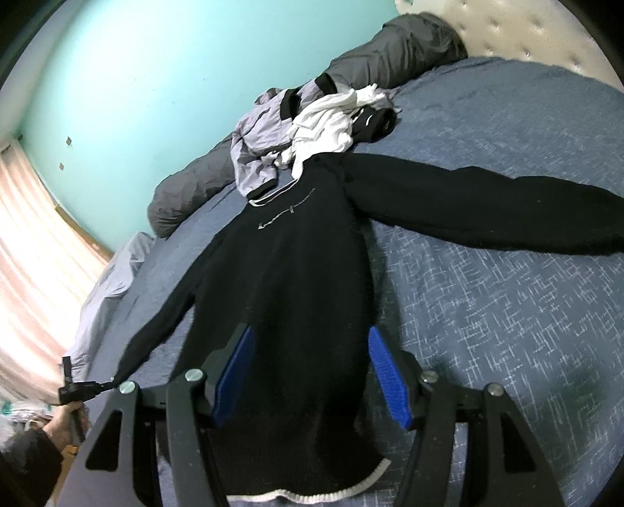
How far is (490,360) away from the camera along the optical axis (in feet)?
0.351

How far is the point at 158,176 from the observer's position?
1.100 m

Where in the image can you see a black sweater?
[296,273]

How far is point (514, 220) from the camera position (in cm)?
14.4

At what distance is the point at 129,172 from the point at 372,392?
5.214ft

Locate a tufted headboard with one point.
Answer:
(526, 35)

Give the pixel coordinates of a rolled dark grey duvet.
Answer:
(397,51)

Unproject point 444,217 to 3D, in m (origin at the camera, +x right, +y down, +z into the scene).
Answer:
(0.123, -0.047, 0.198)

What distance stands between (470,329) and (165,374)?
0.429m

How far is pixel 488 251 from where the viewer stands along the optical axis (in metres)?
0.158

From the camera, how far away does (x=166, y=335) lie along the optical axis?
15.83 inches

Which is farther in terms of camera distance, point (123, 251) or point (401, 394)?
point (123, 251)

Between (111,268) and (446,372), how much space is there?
1608 millimetres

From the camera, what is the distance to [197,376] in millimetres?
72

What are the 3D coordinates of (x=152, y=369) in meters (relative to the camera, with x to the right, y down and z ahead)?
(-0.310, 0.199, 0.359)

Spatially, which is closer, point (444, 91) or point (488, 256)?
point (488, 256)

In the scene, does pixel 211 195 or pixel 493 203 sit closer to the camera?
pixel 493 203

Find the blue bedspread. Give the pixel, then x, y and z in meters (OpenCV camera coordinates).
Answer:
(507, 312), at (0.128, 0.030, 0.118)

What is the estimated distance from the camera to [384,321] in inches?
7.30

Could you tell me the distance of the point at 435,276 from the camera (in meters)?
0.183
